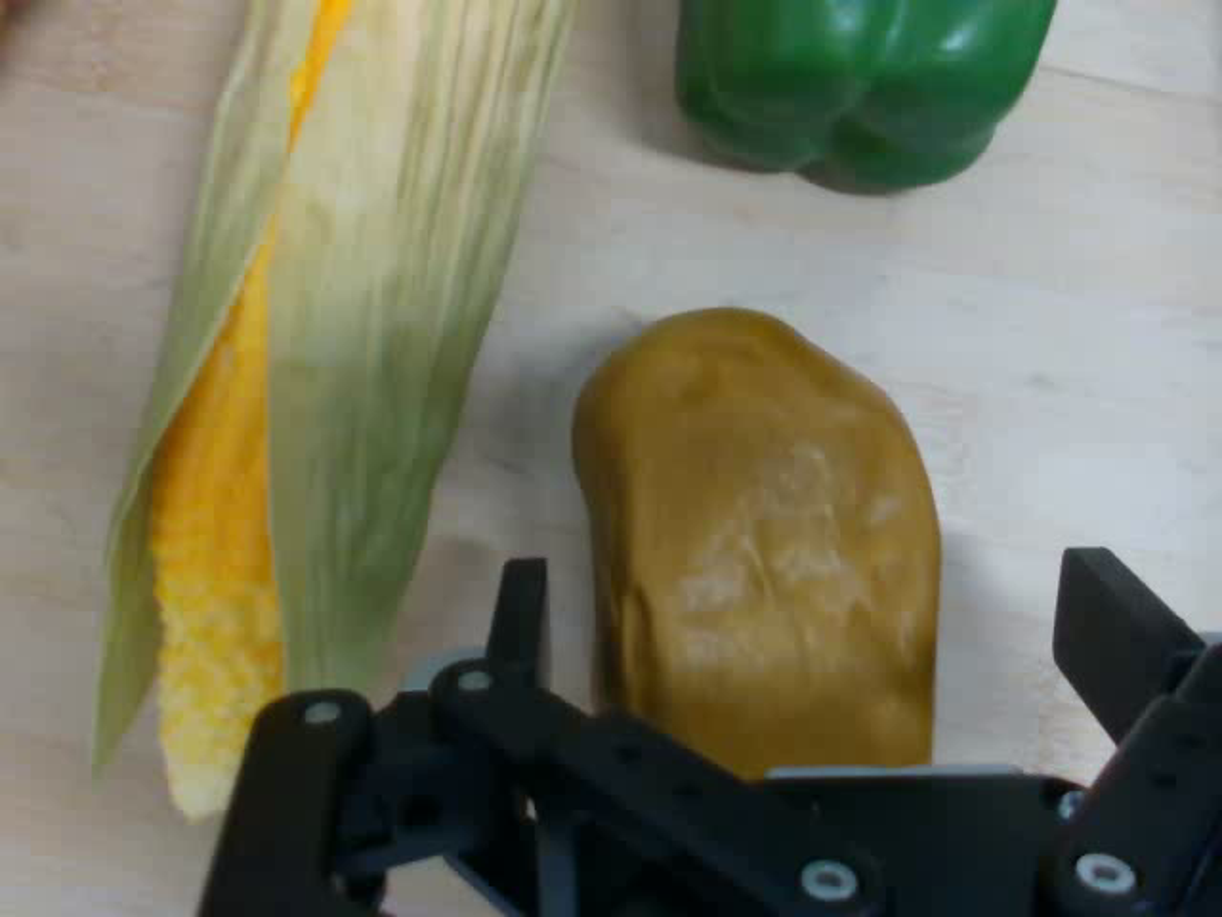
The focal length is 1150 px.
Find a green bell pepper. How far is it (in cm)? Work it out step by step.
Pixel: (871, 94)
Endpoints: (678, 94), (1020, 94)
Apparent size = 1020 - 678 = 342 px
True size ≈ 6.0 cm
Distance from the camera = focal length × true size / apparent size = 1150 × 6.0 / 342 = 20.2 cm
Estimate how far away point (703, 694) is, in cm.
16.7
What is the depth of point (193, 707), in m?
0.178
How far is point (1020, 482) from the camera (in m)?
0.227
